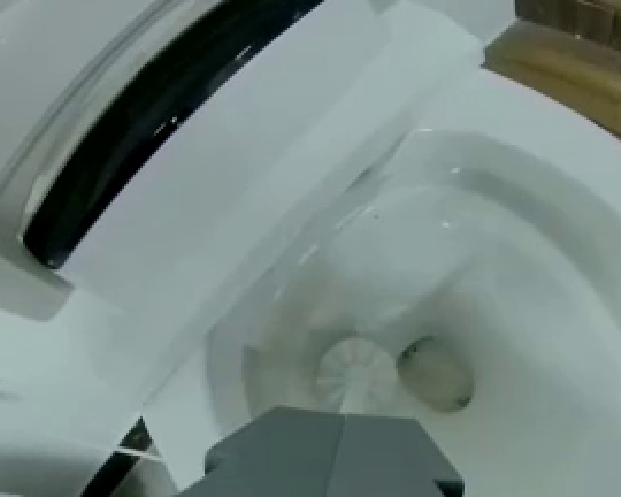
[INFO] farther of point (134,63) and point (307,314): point (307,314)
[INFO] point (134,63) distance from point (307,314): 0.27 meters
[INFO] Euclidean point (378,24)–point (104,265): 0.27 meters
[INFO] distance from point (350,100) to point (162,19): 0.14 meters
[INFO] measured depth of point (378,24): 0.25 meters
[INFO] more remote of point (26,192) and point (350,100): point (350,100)
